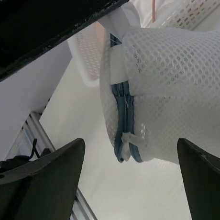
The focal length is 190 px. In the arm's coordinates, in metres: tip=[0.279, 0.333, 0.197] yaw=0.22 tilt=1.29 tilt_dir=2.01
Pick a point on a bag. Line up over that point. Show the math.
Bag: pixel (202, 91)
Spot straight below the gripper: (133, 142)
Gap right in the image ≈ 0.057 m
Gap up in the image ≈ 0.033 m
Image right, in the arm's axes = (cos(yaw), sin(yaw)) = (cos(0.22), sin(0.22)) = (0.976, 0.218)
Image up, in the arm's axes = (-sin(yaw), cos(yaw)) = (-0.218, 0.976)
Move = gap right × image right + gap up × image up = 0.057 × (0.976, 0.218) + 0.033 × (-0.218, 0.976) = (0.048, 0.045) m
New position = tip + move = (0.279, 0.333) + (0.048, 0.045) = (0.327, 0.378) m
Distance to move = √(0.048² + 0.045²) = 0.066 m
Lined up already (within 0.02 m)? 0.066 ≥ 0.02, so no
